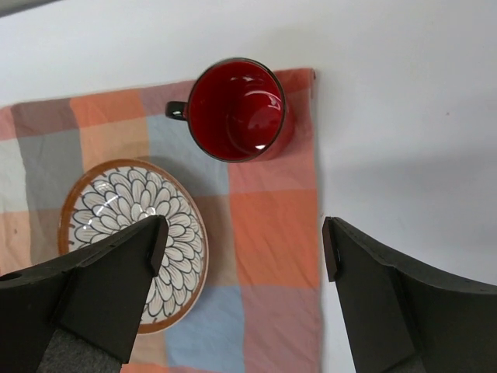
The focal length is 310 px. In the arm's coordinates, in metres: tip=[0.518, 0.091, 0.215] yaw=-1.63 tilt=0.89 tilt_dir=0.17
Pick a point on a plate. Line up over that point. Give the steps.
Plate: pixel (119, 192)
Spot straight below the gripper: (299, 200)
Error right in the picture: about -0.224 m
Error up in the picture: about 0.008 m
Picture right, in the arm's axes = (cos(yaw), sin(yaw)) = (cos(-1.63), sin(-1.63)) = (-0.059, -0.998)
Picture up, in the arm's axes = (-sin(yaw), cos(yaw)) = (0.998, -0.059)
Move = error right * picture right + error up * picture up = -0.224 * (-0.059, -0.998) + 0.008 * (0.998, -0.059) = (0.021, 0.223) m
Goal = tip + move = (0.518, 0.091) + (0.021, 0.223) = (0.539, 0.314) m
Distance to move = sqrt(0.021^2 + 0.223^2) = 0.224 m
Lined up already (within 0.02 m)? 0.224 >= 0.02, so no
